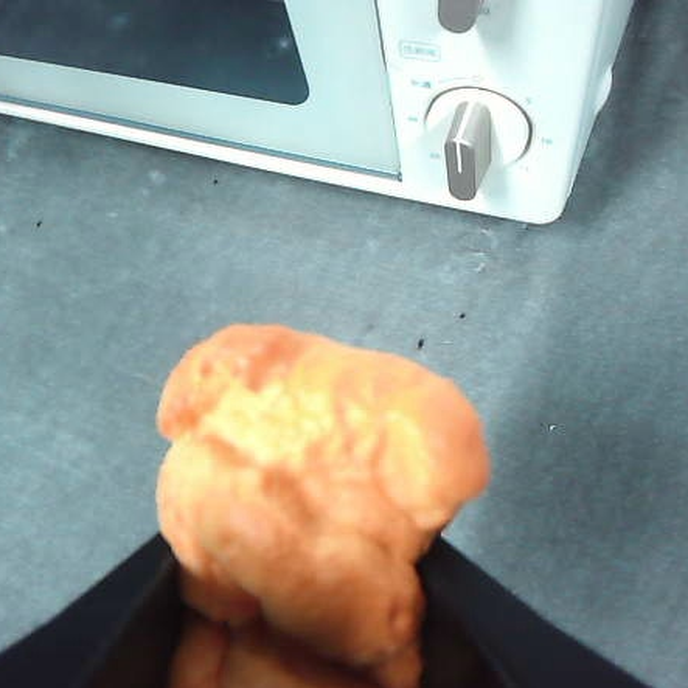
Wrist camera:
Assuming the knob stays put, should the bread be carried down or up in the picture to reach it?
Options: down | up
up

Looking at the bread, would the knob have to come closer to the camera or go farther from it to end up there?
Options: farther | closer
closer

Is the knob to the right of the bread or to the left of it, in the image?
Options: left | right
right

